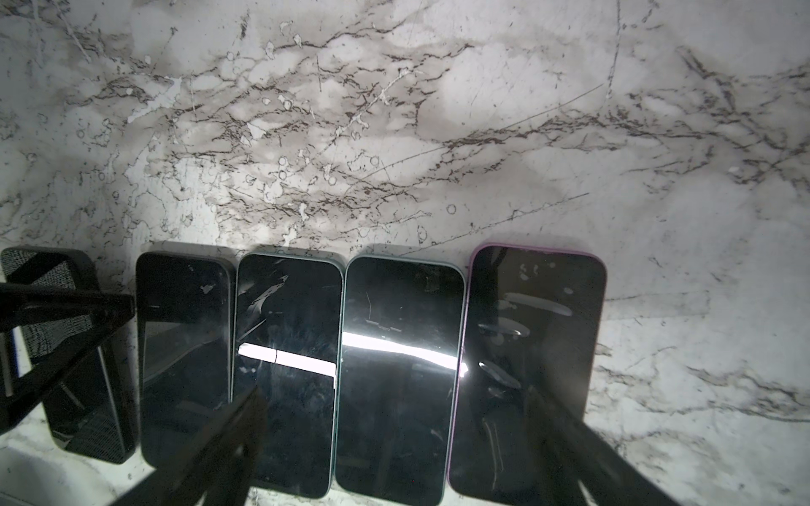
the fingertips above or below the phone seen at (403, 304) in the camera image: below
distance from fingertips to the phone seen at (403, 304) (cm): 7.6
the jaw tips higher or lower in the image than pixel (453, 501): higher
